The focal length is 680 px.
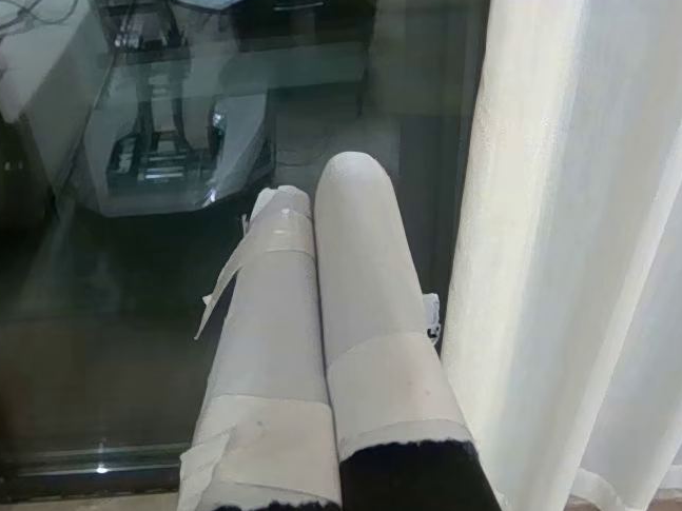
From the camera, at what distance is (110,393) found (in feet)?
3.96

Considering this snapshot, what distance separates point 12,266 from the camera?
0.99 meters

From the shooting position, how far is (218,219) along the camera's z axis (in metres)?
0.98

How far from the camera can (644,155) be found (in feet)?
2.45

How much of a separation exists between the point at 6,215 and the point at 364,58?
0.55 meters

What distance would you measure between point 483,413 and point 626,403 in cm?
26.8

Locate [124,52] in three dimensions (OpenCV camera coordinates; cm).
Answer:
(-26.4, -24.8, 79.3)

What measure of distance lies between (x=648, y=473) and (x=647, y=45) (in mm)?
814

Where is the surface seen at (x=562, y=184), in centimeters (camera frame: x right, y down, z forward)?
(25.2, -8.2, 81.7)

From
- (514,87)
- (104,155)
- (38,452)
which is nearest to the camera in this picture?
(514,87)

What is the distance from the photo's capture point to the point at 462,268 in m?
0.83

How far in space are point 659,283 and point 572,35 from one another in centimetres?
42.5

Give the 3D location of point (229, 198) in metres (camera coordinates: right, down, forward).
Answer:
(-0.162, -0.081, 0.955)

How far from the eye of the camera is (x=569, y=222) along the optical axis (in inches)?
33.37

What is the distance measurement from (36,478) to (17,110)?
820 mm

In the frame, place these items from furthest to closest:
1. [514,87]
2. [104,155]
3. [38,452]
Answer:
1. [38,452]
2. [104,155]
3. [514,87]

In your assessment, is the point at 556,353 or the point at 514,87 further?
the point at 556,353

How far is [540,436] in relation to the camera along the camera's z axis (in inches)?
43.34

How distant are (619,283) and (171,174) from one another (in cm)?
58.6

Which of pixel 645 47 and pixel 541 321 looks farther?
pixel 541 321

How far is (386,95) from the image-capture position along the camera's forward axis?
87.1cm

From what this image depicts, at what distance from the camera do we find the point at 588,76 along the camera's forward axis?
72.9 centimetres

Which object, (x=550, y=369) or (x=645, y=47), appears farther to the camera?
(x=550, y=369)
